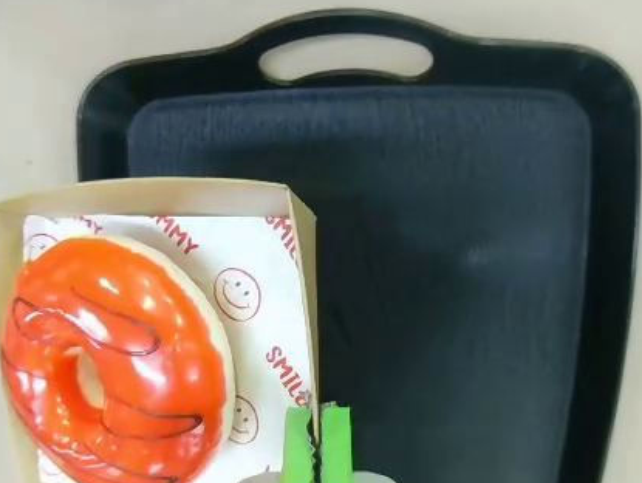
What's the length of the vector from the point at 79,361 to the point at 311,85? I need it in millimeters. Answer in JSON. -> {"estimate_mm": 181}
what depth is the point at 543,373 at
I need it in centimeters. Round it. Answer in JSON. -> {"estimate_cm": 28}
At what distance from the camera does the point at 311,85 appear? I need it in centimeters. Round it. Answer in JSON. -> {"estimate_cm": 28}
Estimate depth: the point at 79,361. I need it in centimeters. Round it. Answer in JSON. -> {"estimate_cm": 17}
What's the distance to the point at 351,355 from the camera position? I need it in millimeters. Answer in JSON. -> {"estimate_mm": 295}
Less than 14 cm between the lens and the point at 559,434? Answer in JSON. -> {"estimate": false}
